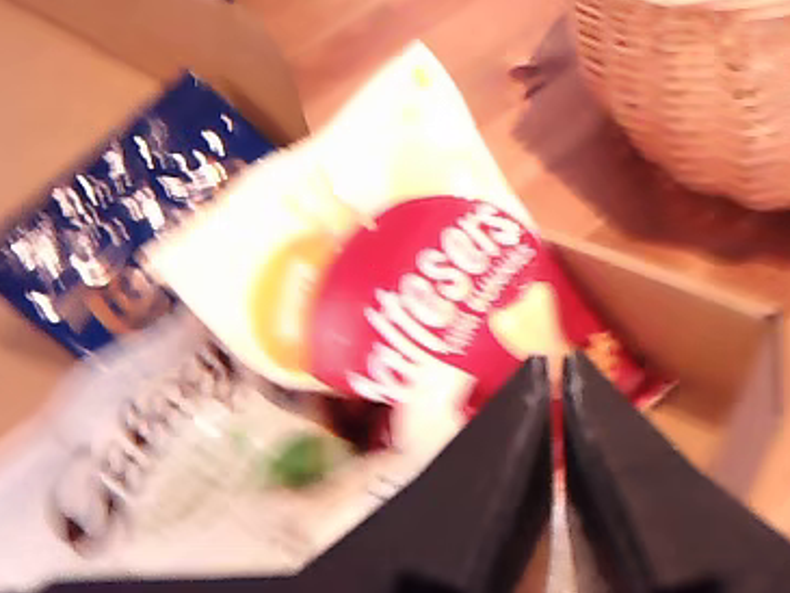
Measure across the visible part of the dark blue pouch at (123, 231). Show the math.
Physical span ≈ 10.7 cm
Opposite edges: (21, 317), (252, 124)
Apparent span = √((252 − 21)² + (317 − 124)²) = 301 px
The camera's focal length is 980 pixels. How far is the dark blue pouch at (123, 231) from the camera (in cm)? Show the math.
Depth = focal length × physical span / apparent span = 980 × 10.7 / 301 = 34.8 cm
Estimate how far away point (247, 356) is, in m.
0.329
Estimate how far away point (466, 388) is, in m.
0.325
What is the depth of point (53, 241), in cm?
34.3
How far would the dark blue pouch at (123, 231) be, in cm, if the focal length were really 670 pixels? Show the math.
Depth = focal length × physical span / apparent span = 670 × 10.7 / 301 = 23.8 cm
